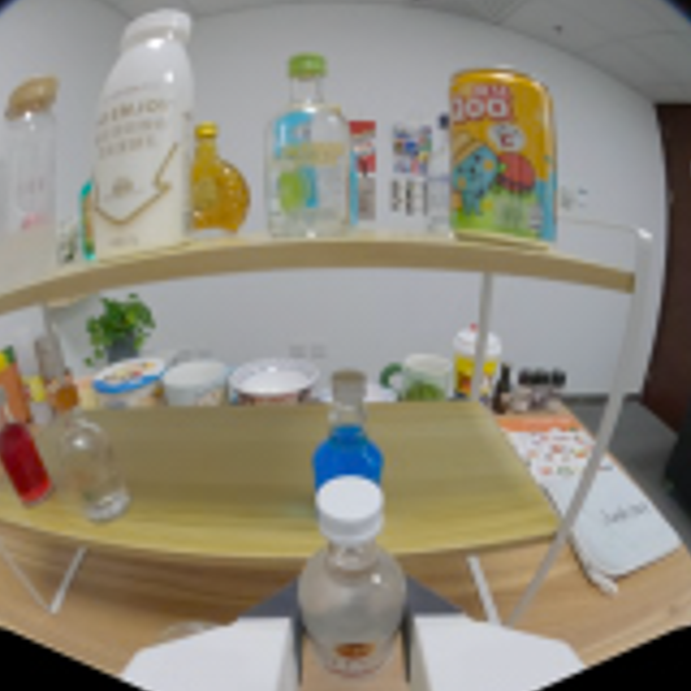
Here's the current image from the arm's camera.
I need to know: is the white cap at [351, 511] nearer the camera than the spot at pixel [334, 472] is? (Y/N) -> Y
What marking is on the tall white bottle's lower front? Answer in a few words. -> A gold arrow-like line
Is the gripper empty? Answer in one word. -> No
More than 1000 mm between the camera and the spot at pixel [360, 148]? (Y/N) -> Y
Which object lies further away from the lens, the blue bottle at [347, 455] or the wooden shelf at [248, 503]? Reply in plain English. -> Of the blue bottle at [347, 455] and the wooden shelf at [248, 503], the more remote from the camera is the wooden shelf.
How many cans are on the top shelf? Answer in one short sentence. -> There is one can on the top shelf.
